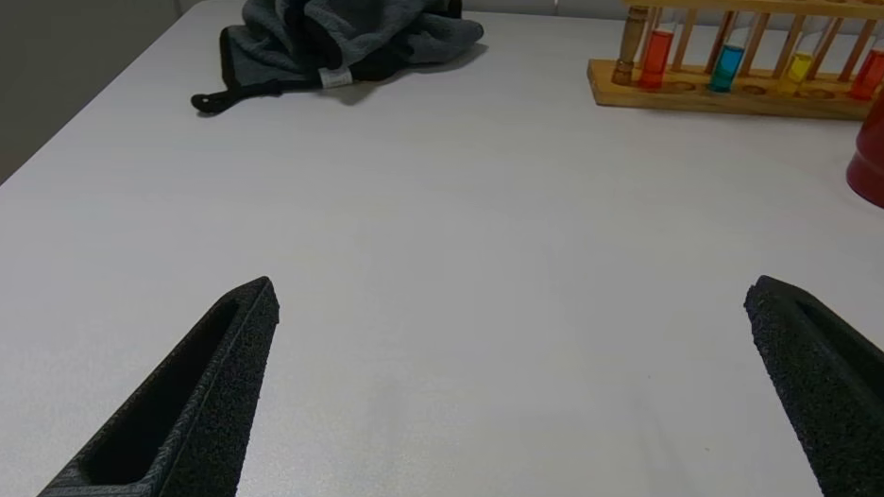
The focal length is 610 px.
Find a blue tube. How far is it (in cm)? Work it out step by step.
Position in the image: (732, 52)
Edge pixels: (718, 90), (734, 45)
Apparent span = √((734 - 718)² + (90 - 45)²) = 48 px
True span ≈ 3.6 cm
Distance from the camera = focal length × true span / apparent span = 610 × 3.6 / 48 = 45.8 cm
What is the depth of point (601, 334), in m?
0.303
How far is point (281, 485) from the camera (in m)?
0.238
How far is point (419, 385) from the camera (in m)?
0.276
